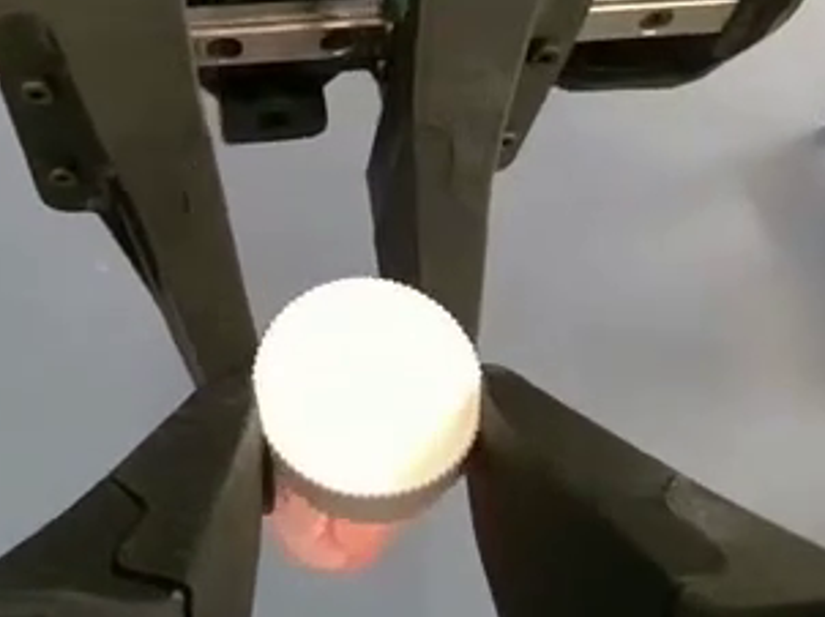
### Is the small white cap at [370, 367]'s width bigger than 4.6 cm? Yes or no?
No

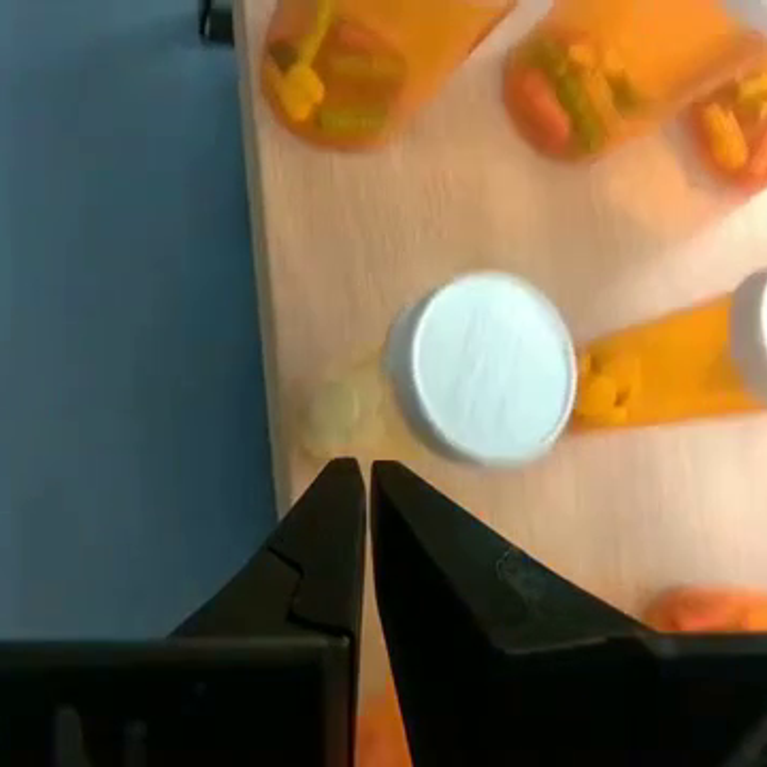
### Is the white cap at [480, 363]'s width bigger than 1.6 cm? Yes or no?
Yes

